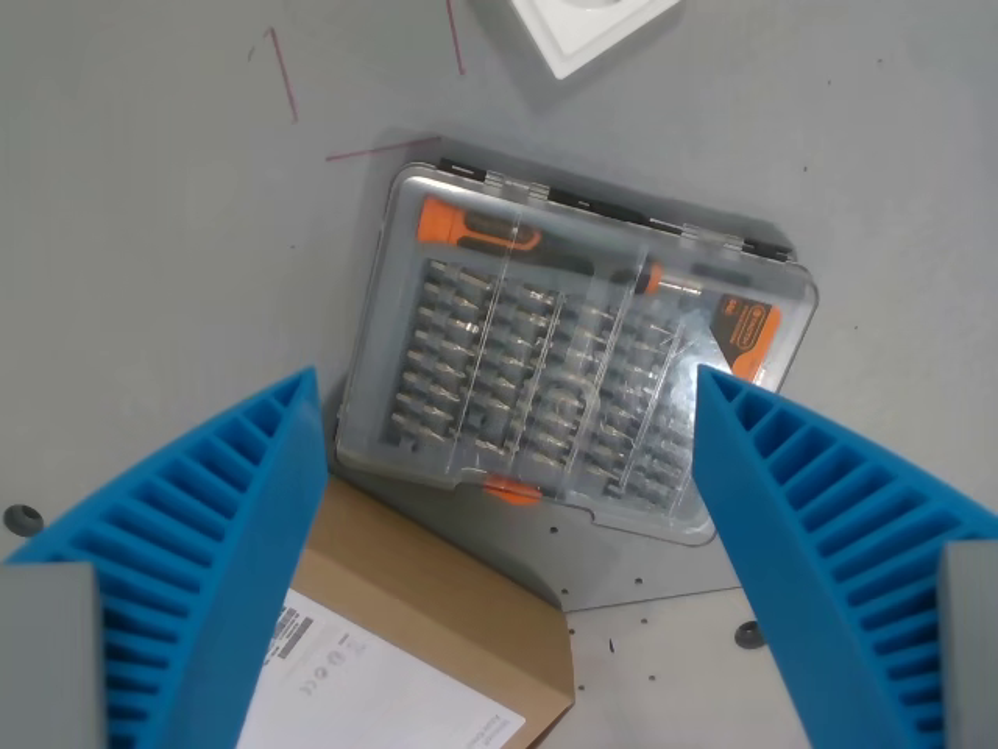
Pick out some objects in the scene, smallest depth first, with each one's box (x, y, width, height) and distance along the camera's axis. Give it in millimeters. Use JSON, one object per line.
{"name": "clear plastic screwdriver set", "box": [337, 164, 480, 381], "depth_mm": 383}
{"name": "brown cardboard box", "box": [293, 479, 281, 270], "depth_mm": 388}

